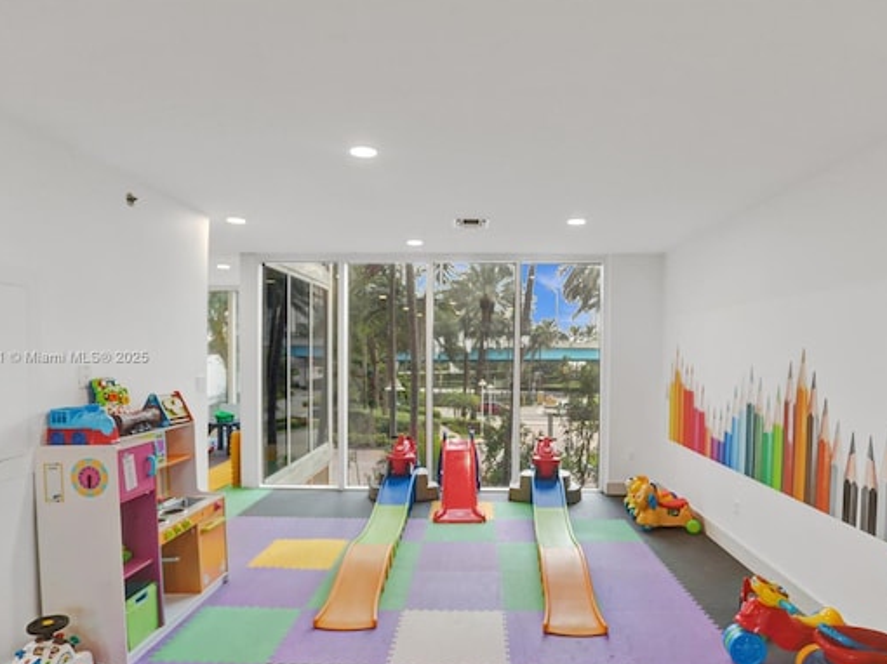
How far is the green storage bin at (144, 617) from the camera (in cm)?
286.4
